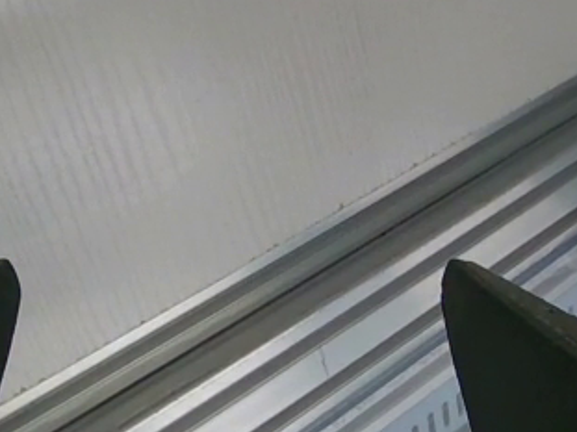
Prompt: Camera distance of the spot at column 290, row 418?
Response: 13.6 inches.

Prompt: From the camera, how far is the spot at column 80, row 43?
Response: 9.2 inches.

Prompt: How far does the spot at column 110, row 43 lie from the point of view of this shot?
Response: 9.5 inches.

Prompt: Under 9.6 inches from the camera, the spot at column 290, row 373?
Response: No.

